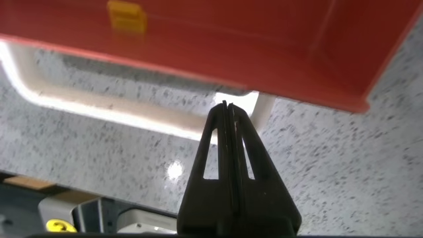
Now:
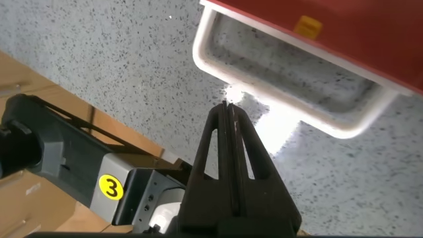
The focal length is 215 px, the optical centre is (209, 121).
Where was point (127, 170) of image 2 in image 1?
[69, 210]
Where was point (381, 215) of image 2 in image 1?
[310, 205]
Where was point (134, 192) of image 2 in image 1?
[90, 223]
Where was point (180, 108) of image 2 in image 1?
[76, 151]
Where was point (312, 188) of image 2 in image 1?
hidden
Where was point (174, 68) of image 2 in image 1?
[45, 113]
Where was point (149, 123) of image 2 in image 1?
[56, 171]
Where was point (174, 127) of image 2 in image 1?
[81, 170]
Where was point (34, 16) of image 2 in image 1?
out of view
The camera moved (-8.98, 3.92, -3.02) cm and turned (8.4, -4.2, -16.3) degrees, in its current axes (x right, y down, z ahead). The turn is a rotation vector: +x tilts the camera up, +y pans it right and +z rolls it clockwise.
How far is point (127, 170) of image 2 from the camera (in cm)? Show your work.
Match in image 1: (69, 210)
Lens distortion: small
With the camera's turn undone = (69, 210) rotated by (-8.4, 4.2, 16.3) degrees = (59, 201)
Shift in x = 59 - 127 = -68 px
Pixels from centre = 59 - 209 = -150 px
Depth = (focal length * move right - pixels from centre * move ahead) / shift = (215 * (-8.98) - (-150) * (-3.02)) / (-68) = (-1930.7 - 453) / (-68) = -2383.7 / (-68) = 35.1 cm
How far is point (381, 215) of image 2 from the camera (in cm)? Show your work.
Match in image 1: (310, 205)
Lens distortion: small
With the camera's turn undone = (310, 205) rotated by (-8.4, 4.2, 16.3) degrees = (303, 279)
Shift in x = 303 - 381 = -78 px
Pixels from centre = 303 - 209 = 94 px
Depth = (focal length * move right - pixels from centre * move ahead) / shift = (215 * (-8.98) - 94 * (-3.02)) / (-78) = (-1930.7 - (-283.88)) / (-78) = -1646.82 / (-78) = 21.1 cm
